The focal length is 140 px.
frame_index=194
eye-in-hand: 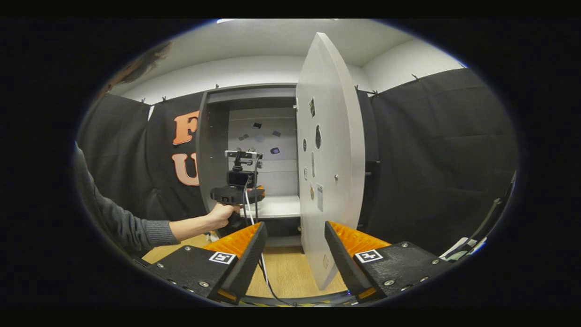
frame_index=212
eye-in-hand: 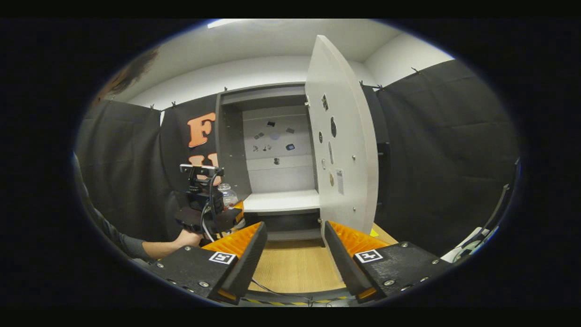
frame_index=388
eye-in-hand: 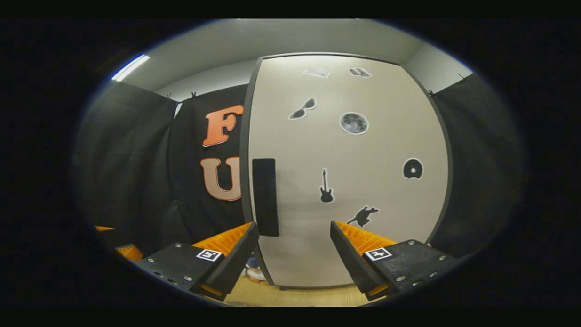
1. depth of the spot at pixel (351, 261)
Around 2.7 inches.
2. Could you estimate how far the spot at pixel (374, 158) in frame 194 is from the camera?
Around 40.0 inches.
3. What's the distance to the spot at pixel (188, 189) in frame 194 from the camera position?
Around 32.8 inches.
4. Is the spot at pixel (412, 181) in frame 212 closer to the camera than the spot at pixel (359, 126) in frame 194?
No.
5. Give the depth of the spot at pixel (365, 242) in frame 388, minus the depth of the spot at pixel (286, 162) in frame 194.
-30.5 inches.
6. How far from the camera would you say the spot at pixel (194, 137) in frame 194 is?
Around 30.9 inches.
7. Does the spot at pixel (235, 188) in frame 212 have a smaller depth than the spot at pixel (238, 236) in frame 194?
No.
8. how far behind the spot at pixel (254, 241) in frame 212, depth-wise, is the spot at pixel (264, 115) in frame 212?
Around 28.9 inches.
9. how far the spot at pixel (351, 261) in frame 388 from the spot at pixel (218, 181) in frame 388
Around 33.5 inches.
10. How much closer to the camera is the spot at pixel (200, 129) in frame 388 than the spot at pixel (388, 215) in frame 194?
6.1 inches.
